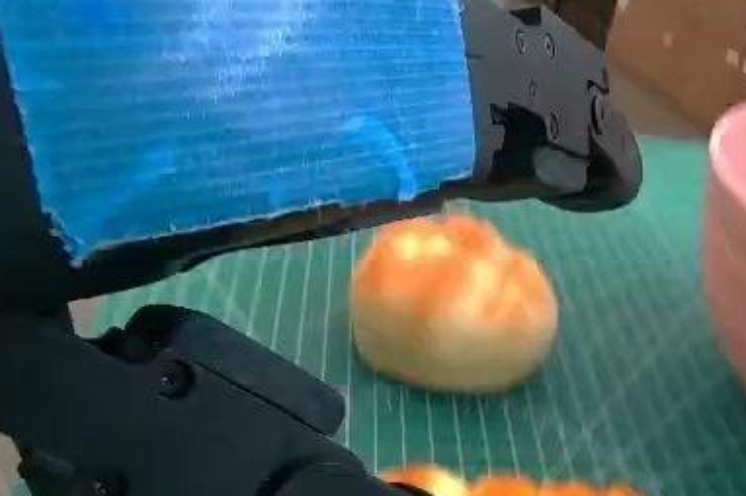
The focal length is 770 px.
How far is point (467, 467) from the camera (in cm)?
26.4
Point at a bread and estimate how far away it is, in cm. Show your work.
Pixel: (452, 307)
Endpoints: (350, 302), (555, 302)
Size in pixels = 555 - 350 = 205 px
Real size: about 7.6 cm
Depth = focal length * real size / size in pixels = 770 * 7.6 / 205 = 28.5 cm
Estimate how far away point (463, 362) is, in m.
0.27
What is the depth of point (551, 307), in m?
0.29
